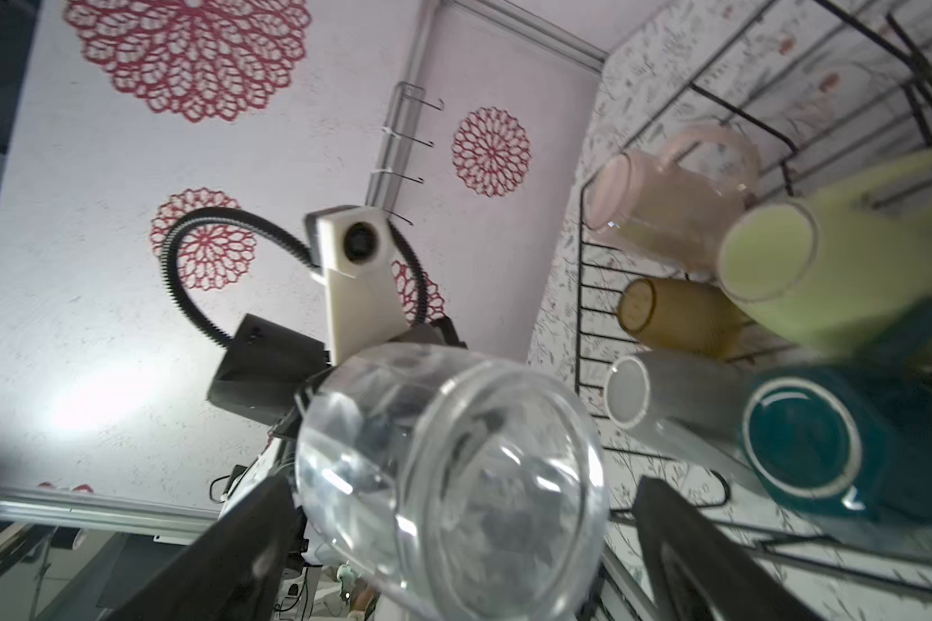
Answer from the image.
Sideways and up-down adjustment to point the claw at the dish rack @ (790, 550) in inches? Return JSON. Use signs: + is right and up. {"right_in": 9.4, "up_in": -7.8}
Looking at this photo, what's the depth of the light grey mug @ (673, 395) in inches? Return JSON. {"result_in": 10.5}
From the wrist camera's point of view, how high or low is the pale yellow-green mug @ (824, 268) relative to the gripper's aim in inches? Return JSON. Count up as positive. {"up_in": 0.4}
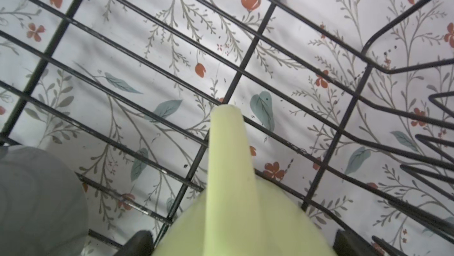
Looking at this photo, what's the depth of the dish rack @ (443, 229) in inches? Return JSON. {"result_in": 7.3}
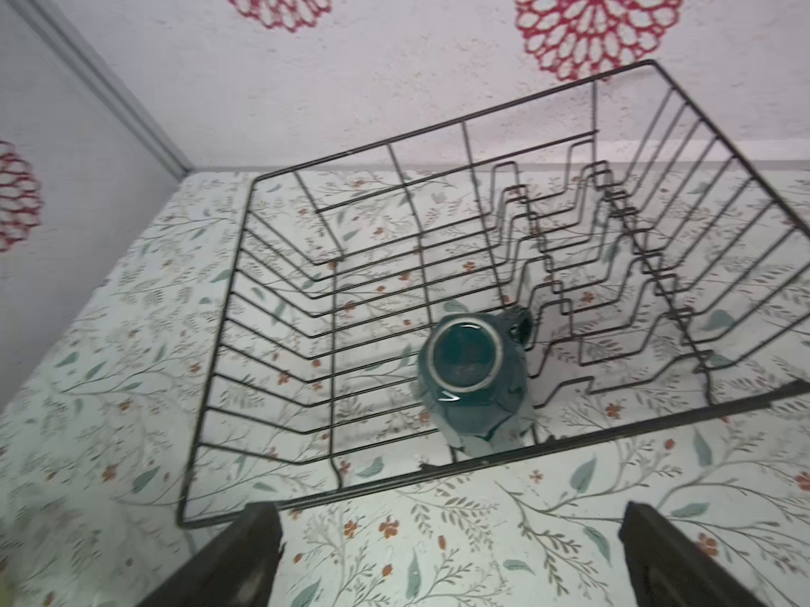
Looking at this photo, what's the depth of the teal mug in inches? Return JSON. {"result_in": 8.5}
